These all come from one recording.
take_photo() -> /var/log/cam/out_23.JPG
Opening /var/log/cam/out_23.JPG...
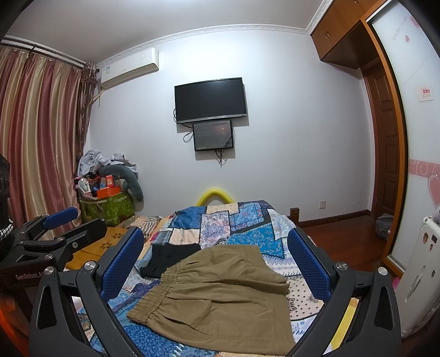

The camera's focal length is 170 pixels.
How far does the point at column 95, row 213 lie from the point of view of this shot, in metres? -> 1.48
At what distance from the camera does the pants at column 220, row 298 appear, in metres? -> 0.34
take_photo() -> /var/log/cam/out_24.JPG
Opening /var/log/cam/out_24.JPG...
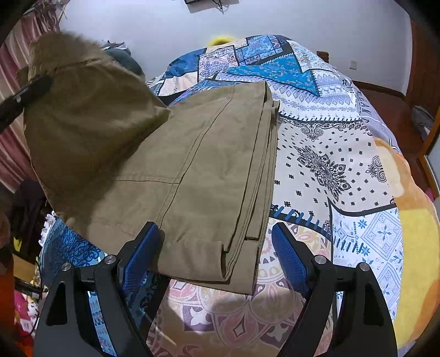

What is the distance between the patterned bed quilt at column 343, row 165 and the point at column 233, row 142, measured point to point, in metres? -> 0.19
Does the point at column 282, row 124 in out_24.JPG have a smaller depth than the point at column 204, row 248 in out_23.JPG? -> yes
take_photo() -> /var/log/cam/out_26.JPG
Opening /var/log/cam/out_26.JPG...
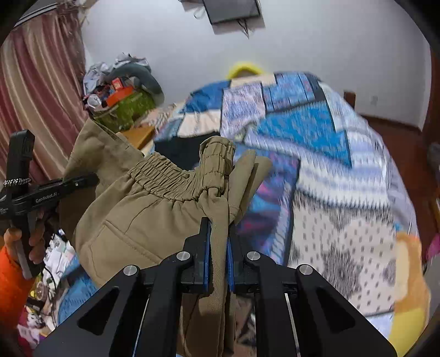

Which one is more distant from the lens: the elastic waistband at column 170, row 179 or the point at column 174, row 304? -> elastic waistband at column 170, row 179
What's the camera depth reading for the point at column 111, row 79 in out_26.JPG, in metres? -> 1.24
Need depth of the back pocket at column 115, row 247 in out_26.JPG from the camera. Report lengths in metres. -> 0.13
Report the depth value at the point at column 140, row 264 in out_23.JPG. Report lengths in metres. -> 0.60
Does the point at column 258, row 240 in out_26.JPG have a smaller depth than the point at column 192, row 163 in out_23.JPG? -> yes
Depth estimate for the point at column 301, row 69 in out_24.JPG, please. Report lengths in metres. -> 0.39
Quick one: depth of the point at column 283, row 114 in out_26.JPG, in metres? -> 0.52
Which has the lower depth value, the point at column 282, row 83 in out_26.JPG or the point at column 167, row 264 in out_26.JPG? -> point at column 167, row 264 in out_26.JPG
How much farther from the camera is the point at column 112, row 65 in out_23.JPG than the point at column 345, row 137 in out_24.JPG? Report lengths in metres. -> 1.34
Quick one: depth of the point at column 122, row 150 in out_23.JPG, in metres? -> 1.85
